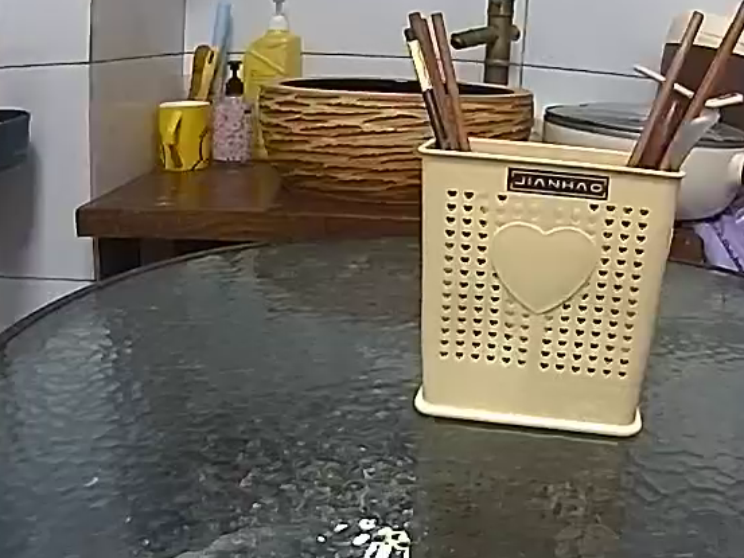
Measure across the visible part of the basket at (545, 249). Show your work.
Actual span ≈ 13.1 cm
Edge pixels: (423, 272), (658, 298)
Apparent span = √((658 − 423)² + (298 − 272)²) = 236 px
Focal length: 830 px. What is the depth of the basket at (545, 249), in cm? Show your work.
Depth = focal length × actual span / apparent span = 830 × 13.1 / 236 = 46.1 cm
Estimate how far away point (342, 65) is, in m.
1.36
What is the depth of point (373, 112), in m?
0.97
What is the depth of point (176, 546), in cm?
34.5
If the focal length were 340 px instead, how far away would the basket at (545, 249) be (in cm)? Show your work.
Depth = focal length × actual span / apparent span = 340 × 13.1 / 236 = 18.9 cm
